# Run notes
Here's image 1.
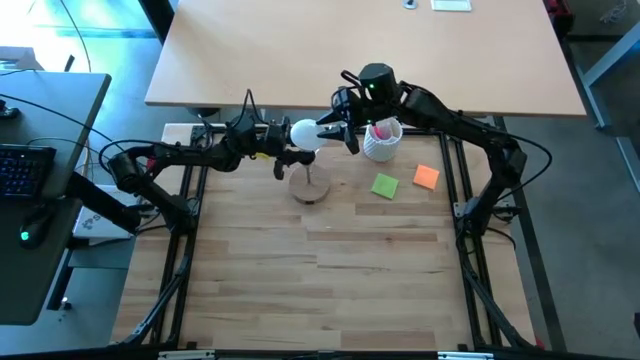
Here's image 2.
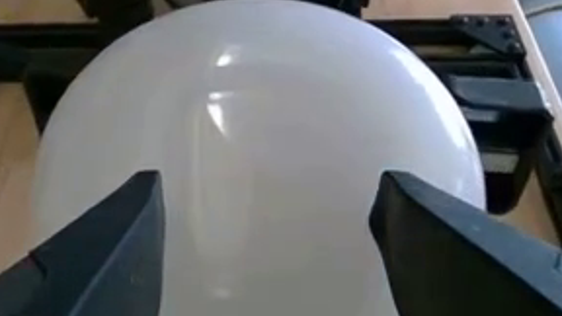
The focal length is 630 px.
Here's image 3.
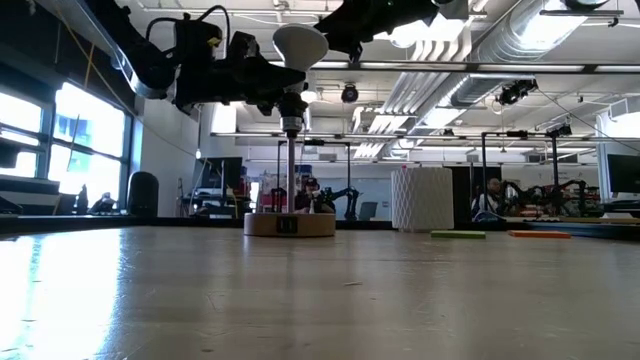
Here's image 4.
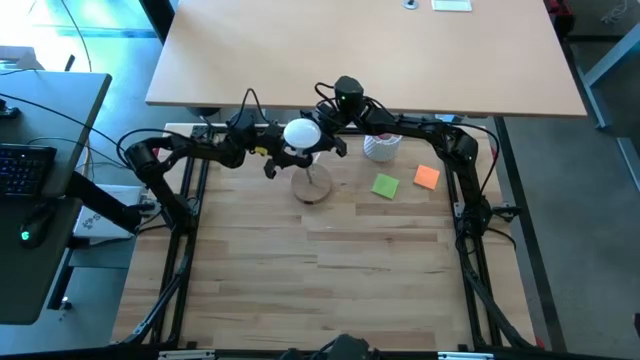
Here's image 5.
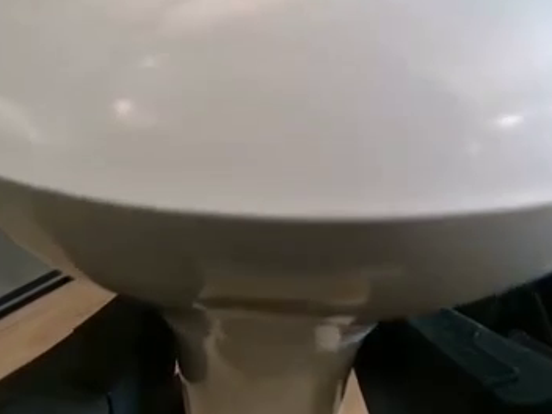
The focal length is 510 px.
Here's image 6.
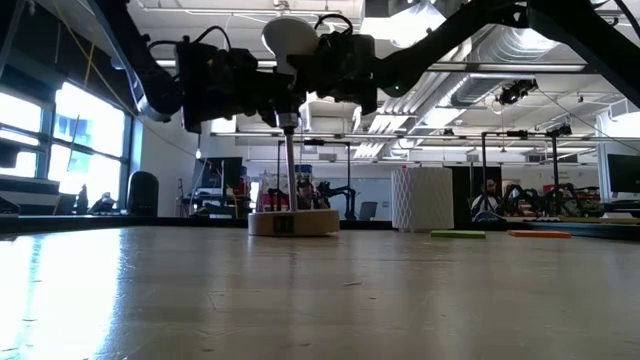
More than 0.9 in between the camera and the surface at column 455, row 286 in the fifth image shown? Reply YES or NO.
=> YES.
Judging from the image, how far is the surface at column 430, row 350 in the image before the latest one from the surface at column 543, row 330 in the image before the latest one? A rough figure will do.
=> Approximately 5 in.
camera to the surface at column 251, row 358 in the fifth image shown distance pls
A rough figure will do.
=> Approximately 3 in.
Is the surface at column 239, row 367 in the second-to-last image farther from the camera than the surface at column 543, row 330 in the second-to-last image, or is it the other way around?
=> The surface at column 543, row 330 in the second-to-last image.
